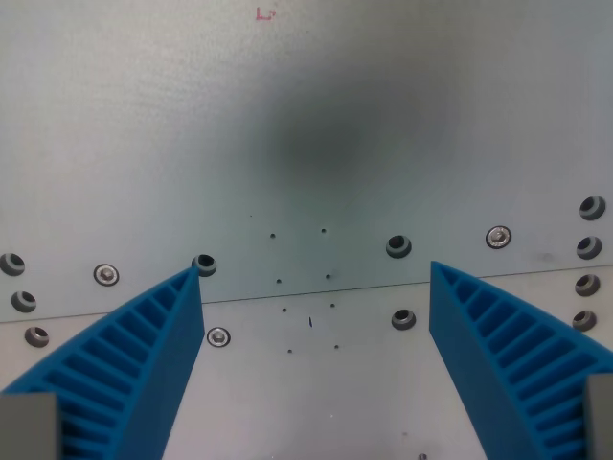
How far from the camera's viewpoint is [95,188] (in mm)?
395

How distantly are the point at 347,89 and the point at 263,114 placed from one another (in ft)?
0.183

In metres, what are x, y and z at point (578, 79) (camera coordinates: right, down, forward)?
(0.171, -0.104, 0.372)

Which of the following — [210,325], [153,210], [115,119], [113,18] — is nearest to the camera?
[113,18]

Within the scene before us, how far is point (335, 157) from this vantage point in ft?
1.275

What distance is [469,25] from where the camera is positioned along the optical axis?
35.8 cm

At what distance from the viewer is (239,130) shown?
1.248 ft

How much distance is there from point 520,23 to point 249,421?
13.76 inches

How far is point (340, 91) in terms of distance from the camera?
372 millimetres

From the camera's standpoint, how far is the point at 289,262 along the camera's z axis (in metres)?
0.419

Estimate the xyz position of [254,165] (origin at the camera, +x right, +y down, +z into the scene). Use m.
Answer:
(-0.036, -0.052, 0.390)

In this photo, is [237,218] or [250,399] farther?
[250,399]

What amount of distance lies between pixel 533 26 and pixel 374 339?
0.789 feet

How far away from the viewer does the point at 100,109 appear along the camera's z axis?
374 millimetres

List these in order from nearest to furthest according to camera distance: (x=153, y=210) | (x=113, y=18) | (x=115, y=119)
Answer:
1. (x=113, y=18)
2. (x=115, y=119)
3. (x=153, y=210)

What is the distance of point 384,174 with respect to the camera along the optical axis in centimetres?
39.4

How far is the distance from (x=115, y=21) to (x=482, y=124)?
23.8 cm

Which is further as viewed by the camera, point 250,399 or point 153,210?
point 250,399

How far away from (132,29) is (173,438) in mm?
315

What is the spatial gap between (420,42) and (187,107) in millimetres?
152

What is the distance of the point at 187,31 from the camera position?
14.02 inches

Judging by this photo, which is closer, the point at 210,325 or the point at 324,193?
the point at 324,193

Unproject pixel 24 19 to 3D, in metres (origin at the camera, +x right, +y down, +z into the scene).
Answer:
(-0.170, -0.134, 0.352)
